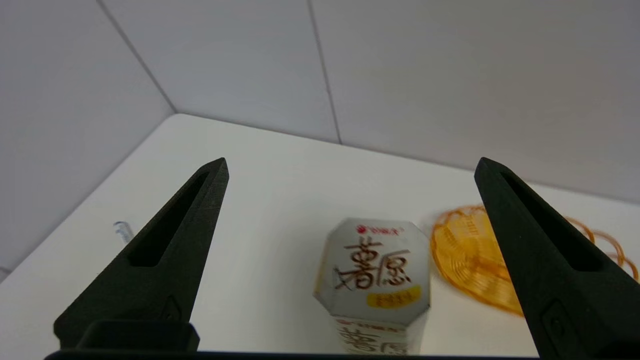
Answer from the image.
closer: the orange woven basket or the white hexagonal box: white hexagonal box
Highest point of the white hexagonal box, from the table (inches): 8.6
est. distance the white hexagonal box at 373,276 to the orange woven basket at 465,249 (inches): 9.0
